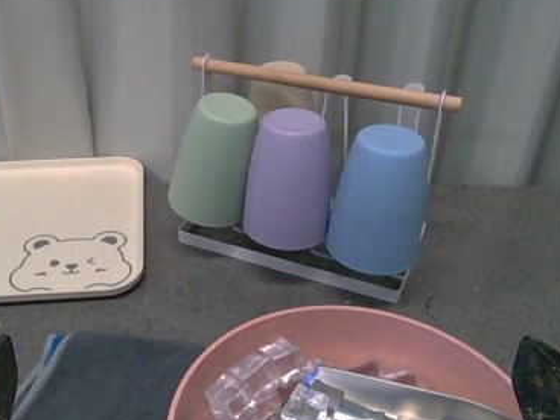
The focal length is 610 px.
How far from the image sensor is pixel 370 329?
399mm

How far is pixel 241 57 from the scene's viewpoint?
2.342ft

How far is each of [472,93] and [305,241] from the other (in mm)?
354

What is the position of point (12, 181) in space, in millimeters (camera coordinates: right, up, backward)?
(-327, 35, -711)

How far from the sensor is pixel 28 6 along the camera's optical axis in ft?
2.028

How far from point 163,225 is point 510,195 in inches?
16.62

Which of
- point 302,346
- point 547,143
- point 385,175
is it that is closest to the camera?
point 302,346

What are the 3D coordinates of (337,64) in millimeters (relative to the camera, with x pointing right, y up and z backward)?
(65, 169, -720)

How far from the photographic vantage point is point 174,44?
0.657m

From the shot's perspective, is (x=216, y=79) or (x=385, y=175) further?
(x=216, y=79)

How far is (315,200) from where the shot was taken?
0.525m

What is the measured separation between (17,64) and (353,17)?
386mm

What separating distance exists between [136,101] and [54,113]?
0.329 feet

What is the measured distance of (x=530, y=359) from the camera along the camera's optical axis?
0.102m

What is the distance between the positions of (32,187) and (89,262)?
0.178 m

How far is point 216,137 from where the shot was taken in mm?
524

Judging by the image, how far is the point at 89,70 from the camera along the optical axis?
2.297ft

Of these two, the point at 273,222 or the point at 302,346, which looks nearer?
the point at 302,346

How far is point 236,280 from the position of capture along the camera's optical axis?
0.586 meters

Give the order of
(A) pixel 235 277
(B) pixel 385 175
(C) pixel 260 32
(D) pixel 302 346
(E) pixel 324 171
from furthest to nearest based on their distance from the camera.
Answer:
1. (C) pixel 260 32
2. (A) pixel 235 277
3. (E) pixel 324 171
4. (B) pixel 385 175
5. (D) pixel 302 346

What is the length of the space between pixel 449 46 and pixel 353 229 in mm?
330

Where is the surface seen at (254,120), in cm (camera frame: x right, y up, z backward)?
(-2.3, 7.7, -52.8)

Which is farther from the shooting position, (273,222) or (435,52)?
(435,52)
